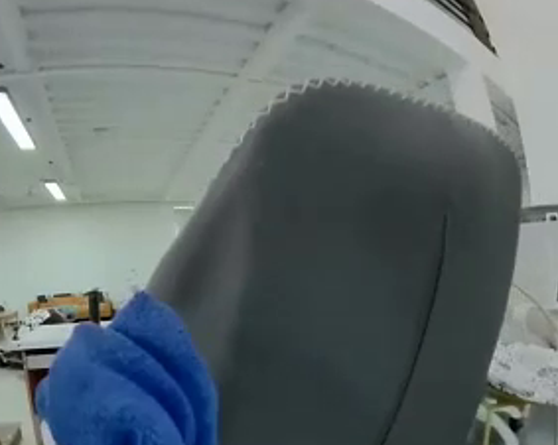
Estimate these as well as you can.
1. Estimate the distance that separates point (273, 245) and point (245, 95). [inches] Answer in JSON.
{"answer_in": 122.3}
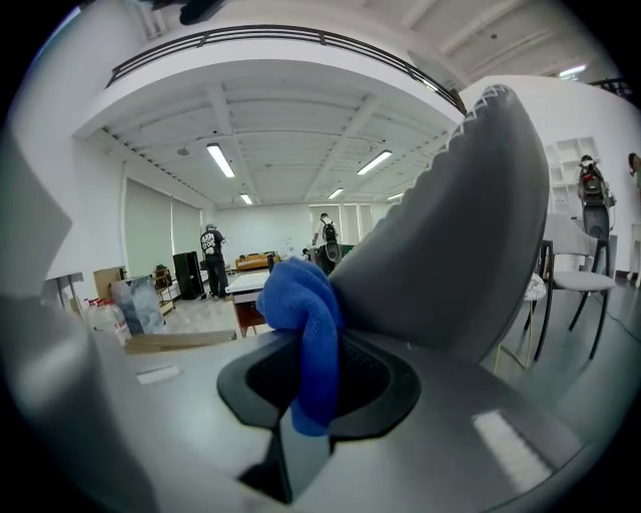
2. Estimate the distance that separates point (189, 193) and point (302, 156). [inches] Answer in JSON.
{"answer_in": 138.2}
